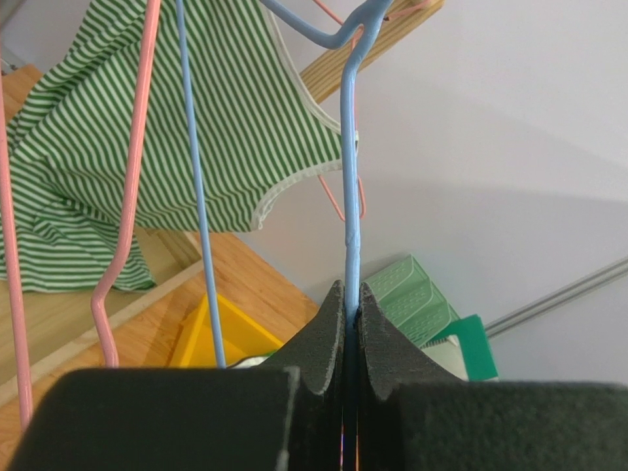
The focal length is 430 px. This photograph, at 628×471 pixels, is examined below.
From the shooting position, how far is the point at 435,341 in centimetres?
100.2

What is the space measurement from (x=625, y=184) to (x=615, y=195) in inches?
1.20

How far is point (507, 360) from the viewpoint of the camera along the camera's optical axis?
3.462ft

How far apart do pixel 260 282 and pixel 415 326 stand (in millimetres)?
377

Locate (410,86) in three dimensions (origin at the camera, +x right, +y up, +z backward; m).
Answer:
(0.178, 0.273, -0.765)

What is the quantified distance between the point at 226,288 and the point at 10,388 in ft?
1.396

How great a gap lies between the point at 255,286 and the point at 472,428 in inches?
35.32

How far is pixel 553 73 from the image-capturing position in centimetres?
74.5

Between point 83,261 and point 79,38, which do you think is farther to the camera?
point 83,261

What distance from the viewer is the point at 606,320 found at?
0.953m

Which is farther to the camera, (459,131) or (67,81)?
(459,131)

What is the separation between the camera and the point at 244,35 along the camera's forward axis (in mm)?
489

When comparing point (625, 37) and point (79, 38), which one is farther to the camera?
point (625, 37)

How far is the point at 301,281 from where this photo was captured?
3.413 ft

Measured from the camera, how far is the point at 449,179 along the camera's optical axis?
0.874 metres

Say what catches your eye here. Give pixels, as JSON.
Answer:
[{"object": "blue hanger", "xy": [350, 197]}]

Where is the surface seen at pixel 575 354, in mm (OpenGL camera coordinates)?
(626, -286, -951)

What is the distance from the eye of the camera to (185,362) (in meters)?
0.585
